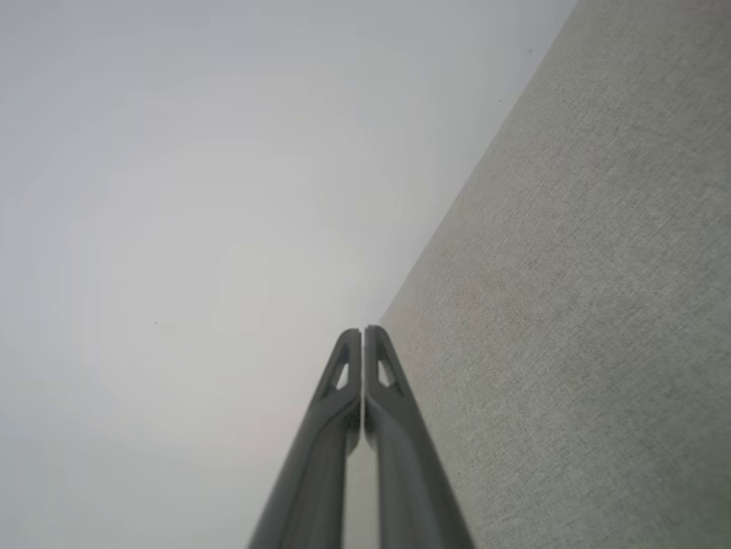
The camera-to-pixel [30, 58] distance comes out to 446 millimetres.
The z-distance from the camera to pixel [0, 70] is 447 millimetres.
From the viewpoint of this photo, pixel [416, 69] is 532 millimetres away.
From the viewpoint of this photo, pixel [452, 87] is 547 millimetres away.
